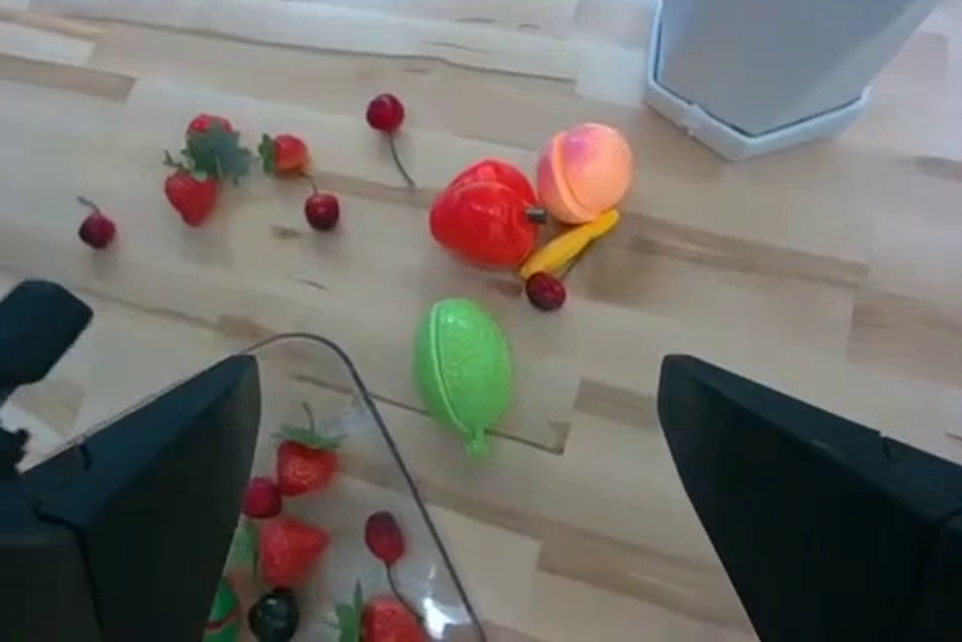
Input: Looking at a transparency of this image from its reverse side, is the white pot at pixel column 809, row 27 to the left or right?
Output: left
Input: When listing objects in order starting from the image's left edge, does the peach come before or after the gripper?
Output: after
